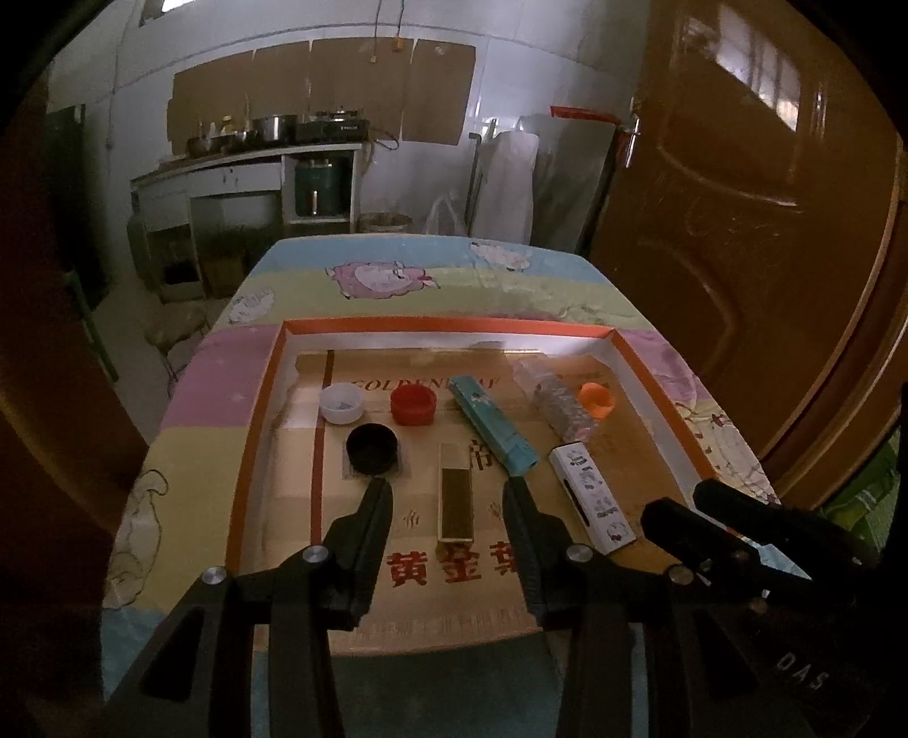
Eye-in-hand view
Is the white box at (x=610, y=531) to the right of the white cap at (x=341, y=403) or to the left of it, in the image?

right

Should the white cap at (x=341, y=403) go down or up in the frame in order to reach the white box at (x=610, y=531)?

down

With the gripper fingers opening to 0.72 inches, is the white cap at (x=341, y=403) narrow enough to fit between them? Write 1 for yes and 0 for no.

0

